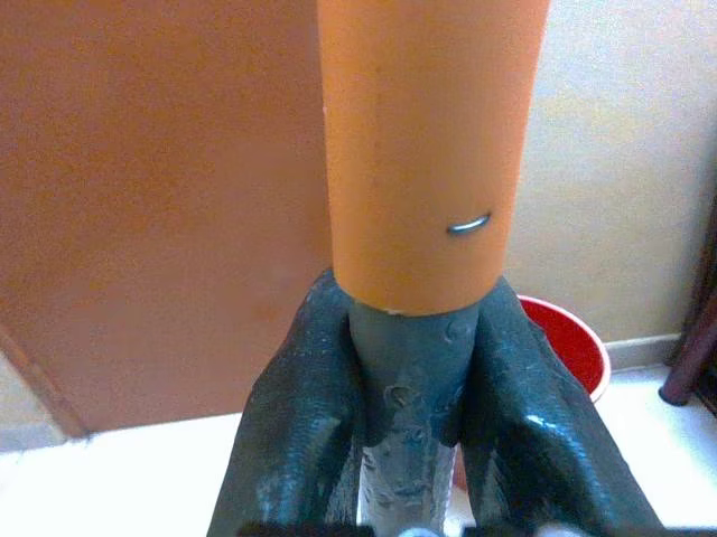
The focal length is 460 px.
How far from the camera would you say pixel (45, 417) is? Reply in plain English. 94.8 cm, roughly.
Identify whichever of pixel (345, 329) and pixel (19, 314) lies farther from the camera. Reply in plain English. Pixel (19, 314), I'd say.
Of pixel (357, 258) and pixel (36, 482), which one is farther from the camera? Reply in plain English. It would be pixel (36, 482).
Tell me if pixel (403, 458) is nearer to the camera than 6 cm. No
